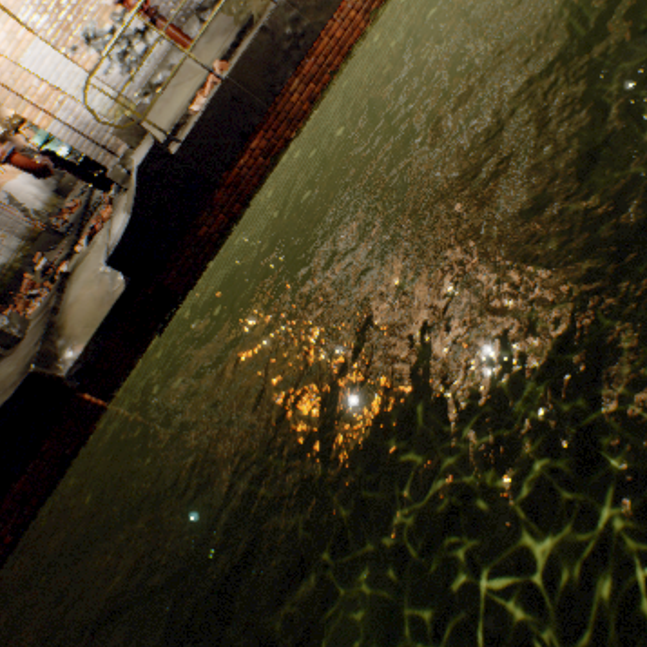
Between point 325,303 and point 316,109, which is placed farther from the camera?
point 325,303

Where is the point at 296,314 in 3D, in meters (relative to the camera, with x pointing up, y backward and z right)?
(0.20, -8.92, -0.38)

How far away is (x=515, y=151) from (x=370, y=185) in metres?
2.48

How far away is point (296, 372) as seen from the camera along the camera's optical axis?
31.3 ft

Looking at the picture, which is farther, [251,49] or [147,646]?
[147,646]

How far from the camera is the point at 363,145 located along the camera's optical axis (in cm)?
820

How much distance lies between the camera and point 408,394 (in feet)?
30.0

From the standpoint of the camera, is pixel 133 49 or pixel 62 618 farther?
pixel 62 618

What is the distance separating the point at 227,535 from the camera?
10050 mm

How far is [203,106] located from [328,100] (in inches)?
67.7

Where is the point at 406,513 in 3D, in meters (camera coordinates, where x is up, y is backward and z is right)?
(-2.54, -8.56, 1.19)

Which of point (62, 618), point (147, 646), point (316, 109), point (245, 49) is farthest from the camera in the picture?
point (147, 646)

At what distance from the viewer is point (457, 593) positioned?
764 cm

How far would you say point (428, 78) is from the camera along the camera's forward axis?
26.6ft

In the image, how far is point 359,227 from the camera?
8689 mm

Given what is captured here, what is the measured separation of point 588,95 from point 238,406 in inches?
290

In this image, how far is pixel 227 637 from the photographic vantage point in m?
10.0

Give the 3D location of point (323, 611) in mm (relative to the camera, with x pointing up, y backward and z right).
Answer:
(-3945, -9058, 51)

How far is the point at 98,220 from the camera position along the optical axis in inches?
475

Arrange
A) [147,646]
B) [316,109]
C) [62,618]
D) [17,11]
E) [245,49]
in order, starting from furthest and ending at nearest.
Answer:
[147,646] → [62,618] → [17,11] → [316,109] → [245,49]

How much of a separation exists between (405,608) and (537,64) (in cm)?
805

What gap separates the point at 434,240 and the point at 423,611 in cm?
506

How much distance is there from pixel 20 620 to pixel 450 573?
20.3ft
